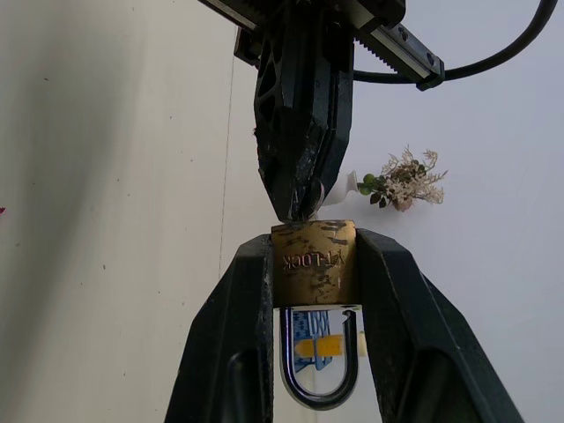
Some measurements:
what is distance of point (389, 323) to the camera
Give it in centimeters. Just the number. 6.8
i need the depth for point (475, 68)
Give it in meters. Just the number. 0.172
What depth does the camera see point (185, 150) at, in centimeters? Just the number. 33.2
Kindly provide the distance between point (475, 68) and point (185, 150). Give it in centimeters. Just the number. 24.7
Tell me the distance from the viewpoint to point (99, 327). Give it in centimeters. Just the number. 20.2
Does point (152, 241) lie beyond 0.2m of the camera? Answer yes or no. yes
